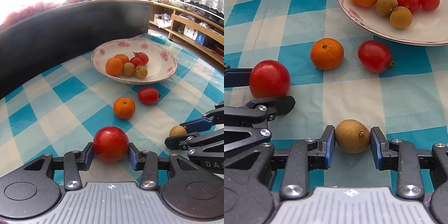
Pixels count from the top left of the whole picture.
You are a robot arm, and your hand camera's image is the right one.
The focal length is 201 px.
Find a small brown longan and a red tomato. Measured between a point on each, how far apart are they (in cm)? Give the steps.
Small brown longan: pixel (352, 136), depth ≈ 13.3 cm
Red tomato: pixel (374, 56), depth ≈ 18.4 cm
Difference across the image ≈ 6.4 cm
Depth difference = 18.4 − 13.3 = 5.1 cm
Straight-line distance = √(difference across the image² + depth difference²) = √(6.4² + 5.1²) = 8.2 cm
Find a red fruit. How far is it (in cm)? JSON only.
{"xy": [270, 78], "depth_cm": 16.7}
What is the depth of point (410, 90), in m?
0.19
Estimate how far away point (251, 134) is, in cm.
11.2
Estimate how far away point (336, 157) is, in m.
0.17
